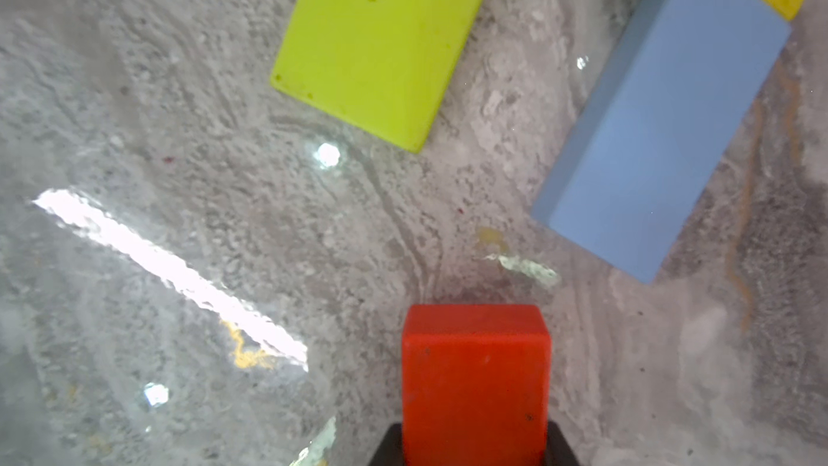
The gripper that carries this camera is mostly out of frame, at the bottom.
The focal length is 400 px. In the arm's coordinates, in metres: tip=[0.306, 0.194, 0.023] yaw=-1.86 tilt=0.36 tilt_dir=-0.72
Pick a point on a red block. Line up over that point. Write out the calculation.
Red block: at (475, 363)
Spot straight below the gripper: (471, 447)
Offset right in the picture ≈ -0.002 m
Offset up in the picture ≈ 0.027 m
Picture right, in the arm's axes = (cos(yaw), sin(yaw)) = (cos(-1.86), sin(-1.86)) = (-0.285, -0.958)
Picture up, in the arm's axes = (-sin(yaw), cos(yaw)) = (0.958, -0.285)
Move = offset right * picture right + offset up * picture up = -0.002 * (-0.285, -0.958) + 0.027 * (0.958, -0.285) = (0.026, -0.006) m
Target = tip + move = (0.306, 0.194) + (0.026, -0.006) = (0.332, 0.188) m
Length of the move = sqrt(0.026^2 + (-0.006)^2) = 0.027 m
Lined up to begin with (within 0.02 m)? 0.027 >= 0.02, so no
